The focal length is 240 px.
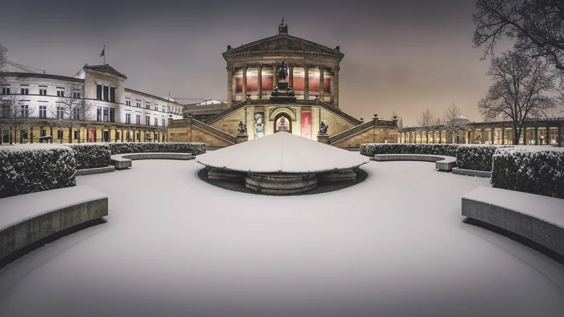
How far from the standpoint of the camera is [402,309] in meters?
2.30

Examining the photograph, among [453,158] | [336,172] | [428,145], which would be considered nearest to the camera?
[336,172]

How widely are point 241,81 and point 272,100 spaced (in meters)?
24.9

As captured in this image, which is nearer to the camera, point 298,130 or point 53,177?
point 53,177

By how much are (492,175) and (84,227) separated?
29.7 feet

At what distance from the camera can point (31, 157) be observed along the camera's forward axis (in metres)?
4.69

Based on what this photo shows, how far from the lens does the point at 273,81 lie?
48.4 meters

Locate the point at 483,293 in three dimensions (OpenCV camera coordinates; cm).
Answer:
(216, 144, 251)

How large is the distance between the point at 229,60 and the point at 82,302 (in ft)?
172

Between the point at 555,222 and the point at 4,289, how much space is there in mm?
6530

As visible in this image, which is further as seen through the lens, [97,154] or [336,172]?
[97,154]

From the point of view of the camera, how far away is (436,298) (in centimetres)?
244

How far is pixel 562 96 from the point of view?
714 inches

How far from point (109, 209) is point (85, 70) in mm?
57375

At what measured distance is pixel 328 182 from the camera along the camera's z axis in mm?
8546

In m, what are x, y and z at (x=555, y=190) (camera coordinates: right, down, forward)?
(5.28, 0.62, 4.52)

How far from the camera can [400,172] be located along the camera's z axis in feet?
35.7

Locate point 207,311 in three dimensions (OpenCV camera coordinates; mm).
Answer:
(-709, 1451, 2244)

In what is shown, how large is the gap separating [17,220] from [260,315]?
3349mm

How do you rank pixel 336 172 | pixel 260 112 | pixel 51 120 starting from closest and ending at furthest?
pixel 336 172 → pixel 260 112 → pixel 51 120

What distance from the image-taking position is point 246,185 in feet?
25.3

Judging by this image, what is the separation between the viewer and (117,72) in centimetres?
5198

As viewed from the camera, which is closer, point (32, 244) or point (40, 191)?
point (32, 244)
